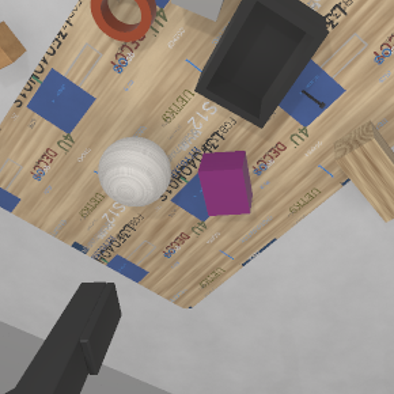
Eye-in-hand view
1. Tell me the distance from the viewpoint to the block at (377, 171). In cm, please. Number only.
45.3
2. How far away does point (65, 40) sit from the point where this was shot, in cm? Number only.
46.6
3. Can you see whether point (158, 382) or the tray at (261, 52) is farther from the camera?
point (158, 382)
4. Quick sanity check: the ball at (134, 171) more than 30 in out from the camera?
No.
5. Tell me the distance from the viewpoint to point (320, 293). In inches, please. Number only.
24.2
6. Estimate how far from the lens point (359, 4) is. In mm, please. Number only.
398
